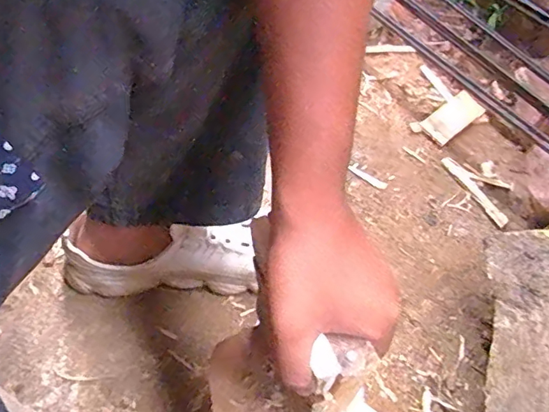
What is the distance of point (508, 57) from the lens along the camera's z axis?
86.6 cm

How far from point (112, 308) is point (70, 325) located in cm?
4.9

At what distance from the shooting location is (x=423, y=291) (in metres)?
0.63

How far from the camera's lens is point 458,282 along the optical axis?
2.080 feet

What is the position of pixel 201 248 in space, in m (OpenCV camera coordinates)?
(-0.081, 0.047, 0.553)

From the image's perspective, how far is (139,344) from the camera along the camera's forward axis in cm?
56.5

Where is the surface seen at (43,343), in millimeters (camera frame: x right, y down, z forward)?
(-261, 155, 565)

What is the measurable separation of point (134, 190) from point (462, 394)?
1.355 ft

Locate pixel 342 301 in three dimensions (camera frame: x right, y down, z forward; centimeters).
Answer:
(4.1, 5.8, 30.1)

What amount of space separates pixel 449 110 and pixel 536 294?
42.1cm

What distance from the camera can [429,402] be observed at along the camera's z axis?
542 mm

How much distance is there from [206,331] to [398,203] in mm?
325

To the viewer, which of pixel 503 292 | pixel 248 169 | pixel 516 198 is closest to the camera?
pixel 248 169

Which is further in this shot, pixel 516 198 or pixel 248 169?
pixel 516 198

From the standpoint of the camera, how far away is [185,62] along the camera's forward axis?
1.064 ft

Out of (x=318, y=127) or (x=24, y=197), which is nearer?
(x=318, y=127)

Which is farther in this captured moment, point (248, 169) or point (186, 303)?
point (186, 303)

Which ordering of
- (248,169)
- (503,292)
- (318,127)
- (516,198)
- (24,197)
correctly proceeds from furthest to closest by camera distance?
1. (516,198)
2. (503,292)
3. (248,169)
4. (24,197)
5. (318,127)

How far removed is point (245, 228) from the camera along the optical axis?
59.2cm

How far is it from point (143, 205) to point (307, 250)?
23.4 cm

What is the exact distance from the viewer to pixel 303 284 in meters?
0.29

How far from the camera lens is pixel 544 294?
1.578 ft

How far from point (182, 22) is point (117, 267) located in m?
0.32
